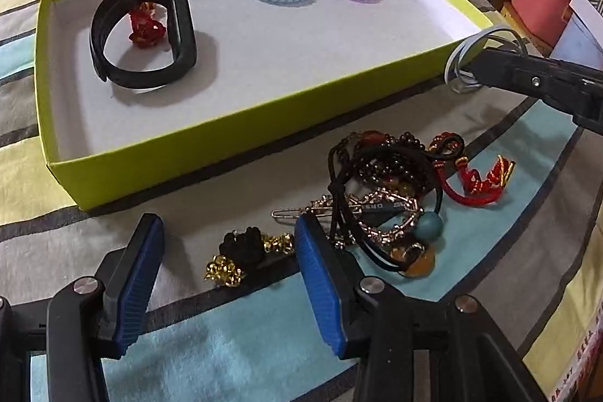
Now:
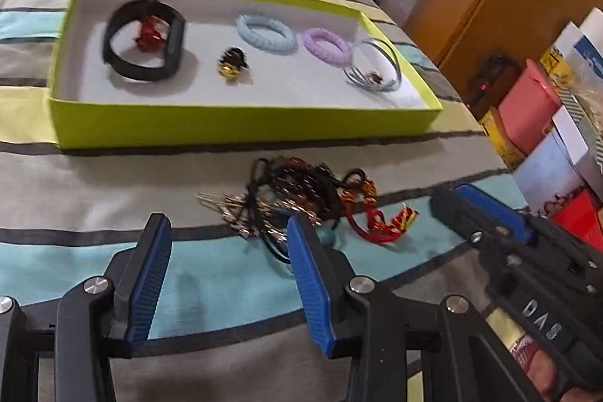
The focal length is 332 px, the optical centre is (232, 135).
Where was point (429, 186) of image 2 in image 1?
[503, 119]
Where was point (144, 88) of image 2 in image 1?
[162, 95]
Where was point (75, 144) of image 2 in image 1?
[100, 201]
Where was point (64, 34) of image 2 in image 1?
[41, 62]
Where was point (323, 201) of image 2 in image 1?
[417, 180]
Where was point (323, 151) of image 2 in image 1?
[390, 111]
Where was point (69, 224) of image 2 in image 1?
hidden
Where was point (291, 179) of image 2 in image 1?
[376, 163]
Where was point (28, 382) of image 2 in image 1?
on the gripper
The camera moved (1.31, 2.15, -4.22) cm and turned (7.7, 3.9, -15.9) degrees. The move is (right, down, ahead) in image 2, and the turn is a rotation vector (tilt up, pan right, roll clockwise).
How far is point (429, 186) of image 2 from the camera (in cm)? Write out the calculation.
Match in image 1: (503, 119)
Lens distortion: too large to triangulate
Depth ≈ 21.6 cm
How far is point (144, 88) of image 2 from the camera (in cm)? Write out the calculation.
Match in image 1: (162, 95)
Lens distortion: small
Corrected for the turn = (162, 95) rotated by (-7.7, -3.9, 15.9) degrees = (147, 118)
Parallax in y = 118 − 88 = 30 px
Pixels from centre = 118 − 135 = -17 px
Depth = (focal length × move down − pixels from centre × move ahead) / parallax = (332 × 2.15 − (-17) × (-4.22)) / 30 = (713.8 − 71.74) / 30 = 642.06 / 30 = 21.4 cm
